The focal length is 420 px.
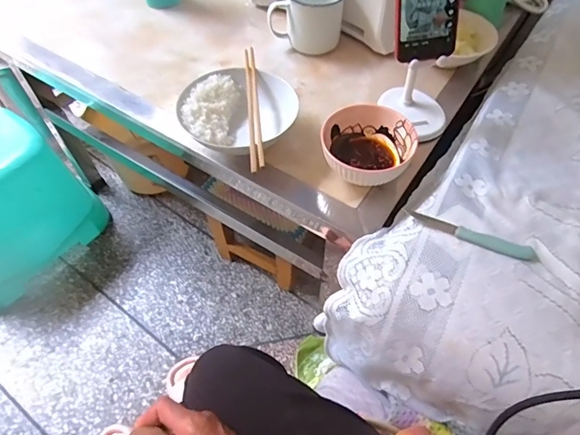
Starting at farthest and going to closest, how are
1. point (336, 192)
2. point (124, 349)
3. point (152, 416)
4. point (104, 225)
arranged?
point (104, 225) → point (124, 349) → point (336, 192) → point (152, 416)

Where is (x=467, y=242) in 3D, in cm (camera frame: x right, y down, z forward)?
(19.4, 2.7, 44.8)

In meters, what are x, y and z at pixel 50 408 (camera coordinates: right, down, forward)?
(-0.491, 0.392, 0.881)

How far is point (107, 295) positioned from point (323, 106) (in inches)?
28.07

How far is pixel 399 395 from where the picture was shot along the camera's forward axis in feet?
1.577

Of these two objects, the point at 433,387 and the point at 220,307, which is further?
the point at 220,307

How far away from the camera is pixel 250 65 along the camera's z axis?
582mm

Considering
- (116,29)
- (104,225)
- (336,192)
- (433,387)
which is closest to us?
(433,387)

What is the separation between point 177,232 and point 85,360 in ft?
1.200

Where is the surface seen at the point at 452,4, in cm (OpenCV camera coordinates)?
(19.3, -25.1, 48.7)

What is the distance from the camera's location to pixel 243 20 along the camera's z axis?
74.5 centimetres

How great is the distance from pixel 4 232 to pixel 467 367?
970mm

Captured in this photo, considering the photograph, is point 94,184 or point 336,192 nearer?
point 336,192

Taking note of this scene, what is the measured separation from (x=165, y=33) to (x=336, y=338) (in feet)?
1.923

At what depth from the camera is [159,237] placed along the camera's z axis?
3.664 ft

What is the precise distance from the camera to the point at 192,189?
0.825m

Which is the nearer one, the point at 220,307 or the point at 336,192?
the point at 336,192

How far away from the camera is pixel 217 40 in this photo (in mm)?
718

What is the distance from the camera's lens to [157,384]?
0.900 m

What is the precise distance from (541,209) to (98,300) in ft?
3.096

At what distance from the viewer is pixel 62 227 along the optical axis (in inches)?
41.85

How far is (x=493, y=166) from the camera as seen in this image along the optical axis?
1.765 feet

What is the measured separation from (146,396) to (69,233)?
0.466 m
